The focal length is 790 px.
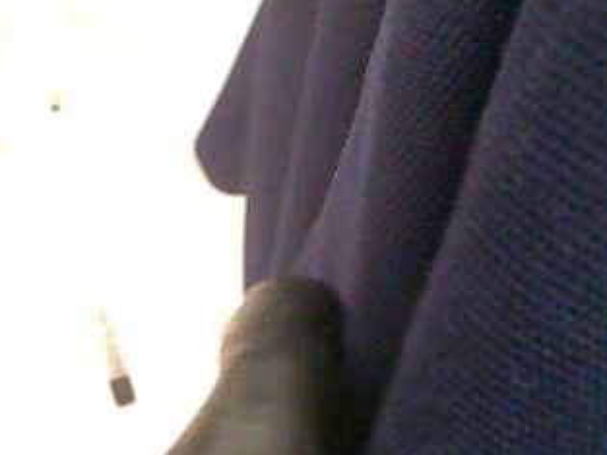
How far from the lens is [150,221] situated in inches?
34.54

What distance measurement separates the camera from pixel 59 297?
81.3 cm

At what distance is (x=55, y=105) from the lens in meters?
0.967

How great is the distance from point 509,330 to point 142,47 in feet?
3.413

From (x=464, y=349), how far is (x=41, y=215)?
2.838 ft

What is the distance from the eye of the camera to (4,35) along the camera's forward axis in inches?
40.60

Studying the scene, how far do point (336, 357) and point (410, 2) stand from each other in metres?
0.034

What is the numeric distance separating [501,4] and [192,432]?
42mm

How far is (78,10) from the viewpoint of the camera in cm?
107.5

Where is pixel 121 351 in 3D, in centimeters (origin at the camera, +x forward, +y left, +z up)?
(78.2, 17.5, -12.2)

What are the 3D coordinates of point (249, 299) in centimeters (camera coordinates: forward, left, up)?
(9.0, 0.6, -0.8)

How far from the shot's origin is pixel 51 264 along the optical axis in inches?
32.89

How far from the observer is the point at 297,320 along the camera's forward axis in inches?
3.10

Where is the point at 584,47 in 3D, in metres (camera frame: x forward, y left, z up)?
(0.050, -0.019, 0.012)

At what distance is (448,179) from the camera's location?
6.6cm

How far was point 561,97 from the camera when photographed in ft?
0.169
